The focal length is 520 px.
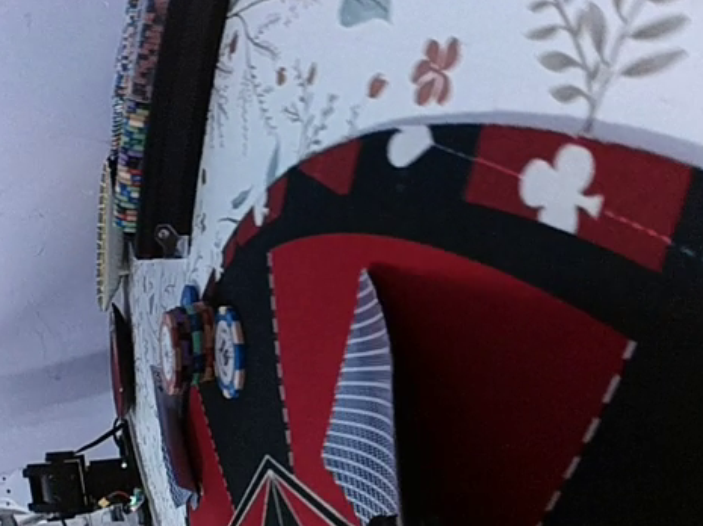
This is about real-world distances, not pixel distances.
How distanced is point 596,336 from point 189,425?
283 mm

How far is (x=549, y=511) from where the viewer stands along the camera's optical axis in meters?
0.075

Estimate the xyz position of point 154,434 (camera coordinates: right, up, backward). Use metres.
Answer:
(-0.194, -0.165, -0.462)

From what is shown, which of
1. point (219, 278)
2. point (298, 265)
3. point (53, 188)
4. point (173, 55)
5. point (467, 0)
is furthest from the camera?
point (53, 188)

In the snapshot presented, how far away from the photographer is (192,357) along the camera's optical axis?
227 mm

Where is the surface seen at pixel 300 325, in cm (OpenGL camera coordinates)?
(-1.6, -1.9, -15.8)

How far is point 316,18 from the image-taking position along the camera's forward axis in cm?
16.0

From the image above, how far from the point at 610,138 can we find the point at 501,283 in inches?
1.24

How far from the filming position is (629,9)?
65 mm

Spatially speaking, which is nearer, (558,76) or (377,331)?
(558,76)

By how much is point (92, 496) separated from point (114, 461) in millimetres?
60

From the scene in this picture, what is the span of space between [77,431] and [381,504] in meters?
0.924

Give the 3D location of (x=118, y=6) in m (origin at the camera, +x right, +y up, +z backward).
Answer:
(-0.329, 0.352, -0.609)

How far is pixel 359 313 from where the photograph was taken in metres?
0.126

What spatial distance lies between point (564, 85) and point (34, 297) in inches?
32.74

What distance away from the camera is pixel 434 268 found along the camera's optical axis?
104 millimetres

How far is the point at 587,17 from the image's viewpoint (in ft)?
0.238

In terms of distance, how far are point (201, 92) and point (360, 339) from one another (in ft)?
0.680

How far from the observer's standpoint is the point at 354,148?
0.131m

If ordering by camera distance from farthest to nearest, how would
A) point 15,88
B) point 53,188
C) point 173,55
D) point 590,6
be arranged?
point 53,188
point 15,88
point 173,55
point 590,6

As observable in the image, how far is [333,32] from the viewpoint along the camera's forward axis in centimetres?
15.0

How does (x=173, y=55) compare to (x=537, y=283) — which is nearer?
(x=537, y=283)

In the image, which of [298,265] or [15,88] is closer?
[298,265]
